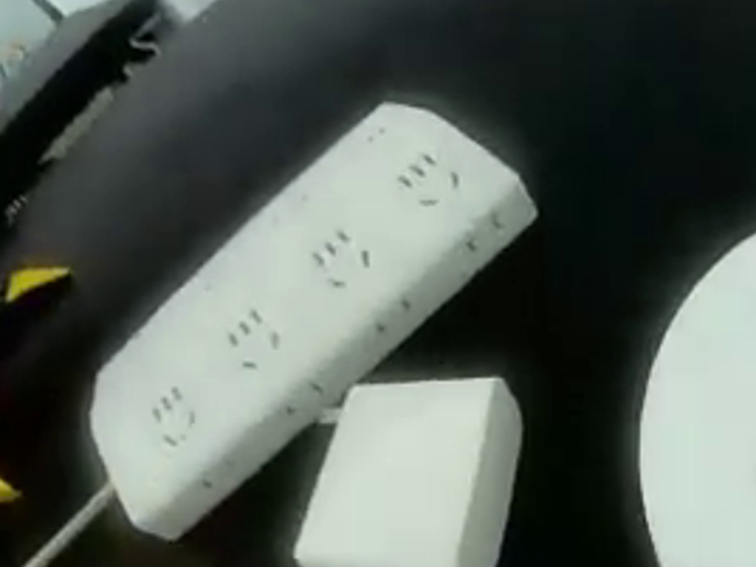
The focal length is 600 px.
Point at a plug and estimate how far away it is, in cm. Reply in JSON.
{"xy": [416, 486], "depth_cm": 15.2}
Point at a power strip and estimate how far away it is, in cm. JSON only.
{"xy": [311, 300], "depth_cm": 21.7}
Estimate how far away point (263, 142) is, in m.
0.37
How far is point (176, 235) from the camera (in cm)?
36.8
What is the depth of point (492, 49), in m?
0.29
